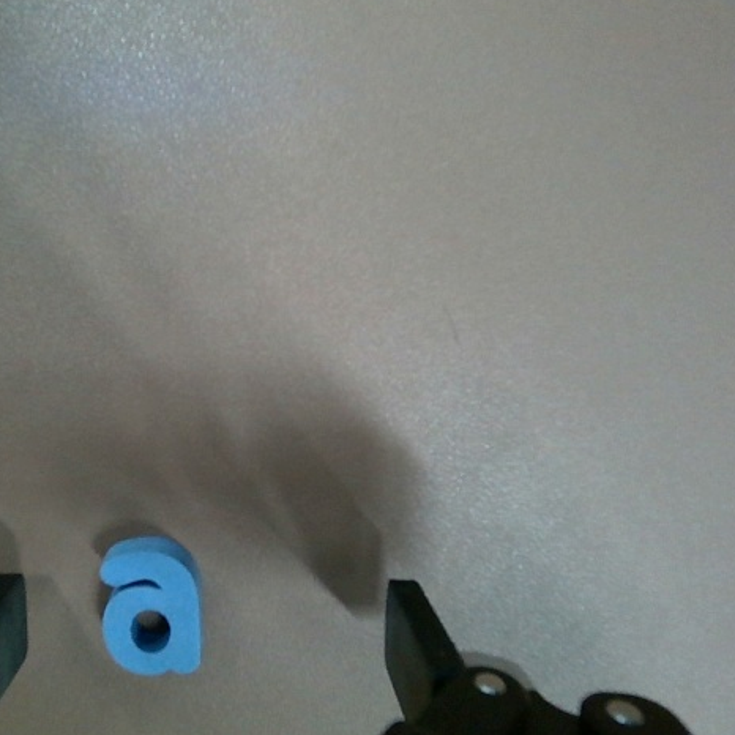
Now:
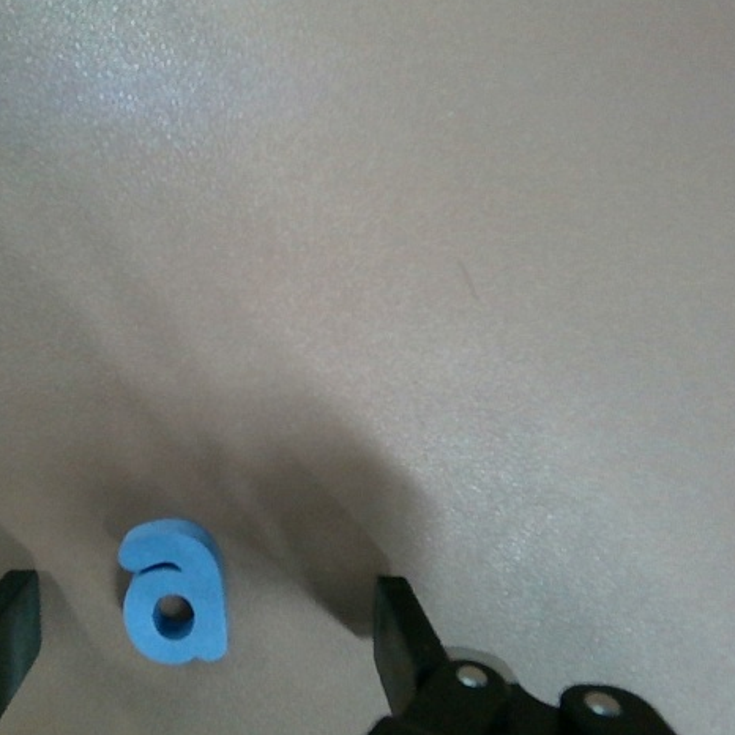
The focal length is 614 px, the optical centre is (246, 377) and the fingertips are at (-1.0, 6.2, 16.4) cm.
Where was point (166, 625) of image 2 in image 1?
[143, 637]
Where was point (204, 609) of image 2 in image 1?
[179, 625]
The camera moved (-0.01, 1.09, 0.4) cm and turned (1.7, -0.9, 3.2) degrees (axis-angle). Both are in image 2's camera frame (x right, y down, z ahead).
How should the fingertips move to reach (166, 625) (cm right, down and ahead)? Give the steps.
Match in image 1: (143, 637)
Lens distortion: small
Corrected for the turn = (143, 637) rotated by (-1.7, 0.9, -3.2) degrees = (167, 663)
Shift in y = 663 − 625 = 38 px
Pixels from centre = 663 − 377 = 286 px
Depth = (focal length × move down − pixels from centre × move ahead) / shift = (614 × 1.09 − 286 × 0.4) / 38 = (669.26 − 114.4) / 38 = 554.86 / 38 = 14.6 cm
Right of the camera = (x − centre x) × depth / focal length = (166 − 246) × 14.6 / 614 = -1.9 cm
Down from the camera = (y − centre y) × depth / focal length = (625 − 377) × 14.6 / 614 = 5.9 cm
From the fingertips = (right, down, depth) − fingertips = (-1.9, 5.9, 14.6) − (-1.0, 6.2, 16.4) = (-0.9, -0.3, -1.8) cm
Between the fingers? yes
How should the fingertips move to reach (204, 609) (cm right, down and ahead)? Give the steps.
Match in image 1: (179, 625)
Lens distortion: small
Corrected for the turn = (179, 625) rotated by (-1.7, 0.9, -3.2) degrees = (203, 649)
Shift in y = 649 − 609 = 40 px
Pixels from centre = 649 − 377 = 272 px
Depth = (focal length × move down − pixels from centre × move ahead) / shift = (614 × 1.09 − 272 × 0.4) / 40 = (669.26 − 108.8) / 40 = 560.46 / 40 = 14.0 cm
Right of the camera = (x − centre x) × depth / focal length = (204 − 246) × 14.0 / 614 = -1.0 cm
Down from the camera = (y − centre y) × depth / focal length = (609 − 377) × 14.0 / 614 = 5.3 cm
From the fingertips = (right, down, depth) − fingertips = (-1.0, 5.3, 14.0) − (-1.0, 6.2, 16.4) = (0.0, -0.9, -2.4) cm
Between the fingers? maybe
